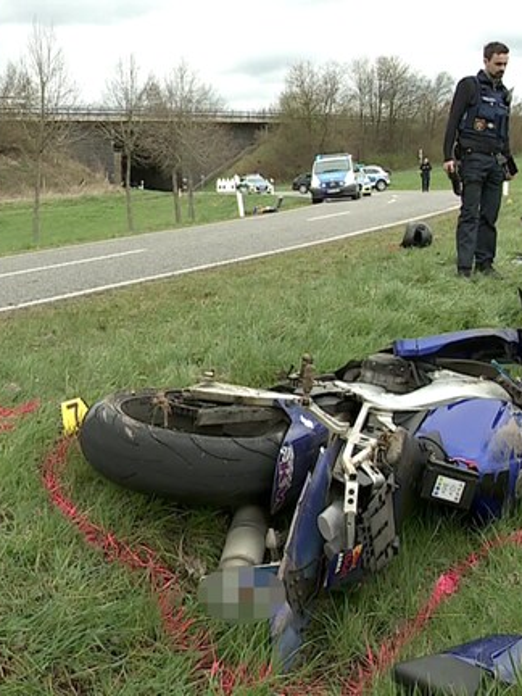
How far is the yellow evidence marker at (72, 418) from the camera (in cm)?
396.3
